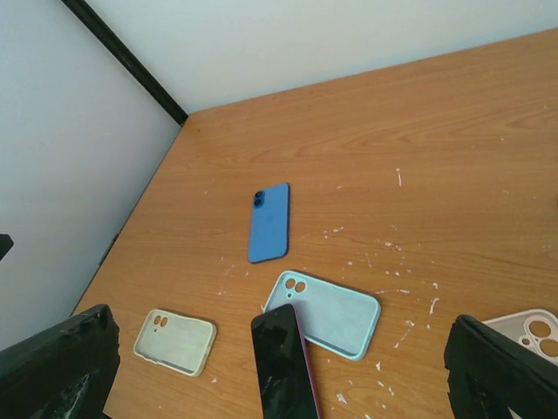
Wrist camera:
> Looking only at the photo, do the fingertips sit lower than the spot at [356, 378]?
no
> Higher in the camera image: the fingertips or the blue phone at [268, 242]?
the blue phone at [268, 242]
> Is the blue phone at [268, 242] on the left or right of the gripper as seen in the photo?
left
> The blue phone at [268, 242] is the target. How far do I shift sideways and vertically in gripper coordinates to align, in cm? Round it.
left 2, down 23
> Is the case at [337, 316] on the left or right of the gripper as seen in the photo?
right
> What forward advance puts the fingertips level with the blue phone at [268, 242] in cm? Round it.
39
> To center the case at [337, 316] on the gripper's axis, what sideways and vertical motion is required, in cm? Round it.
right 7, down 24
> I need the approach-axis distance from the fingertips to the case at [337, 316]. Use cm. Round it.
24
